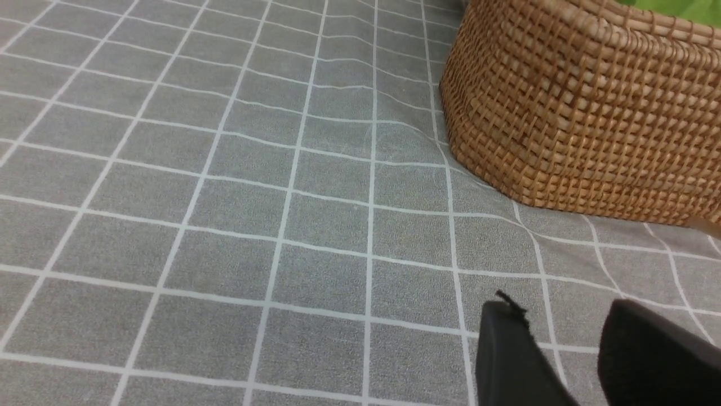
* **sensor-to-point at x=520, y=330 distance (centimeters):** 9.7
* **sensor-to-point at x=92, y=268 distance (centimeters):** 22.8
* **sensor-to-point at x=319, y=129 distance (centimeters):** 33.5
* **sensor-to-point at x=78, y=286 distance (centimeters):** 22.0
